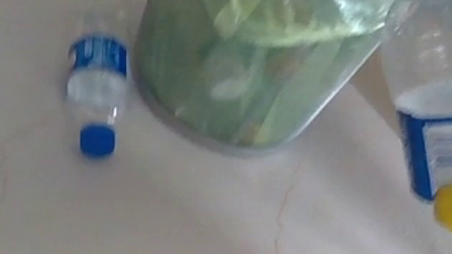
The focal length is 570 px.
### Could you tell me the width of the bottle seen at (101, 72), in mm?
58mm

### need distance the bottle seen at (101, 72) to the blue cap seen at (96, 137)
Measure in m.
0.062m

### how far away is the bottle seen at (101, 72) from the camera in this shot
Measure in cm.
51.5cm

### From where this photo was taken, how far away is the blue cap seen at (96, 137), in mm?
500mm

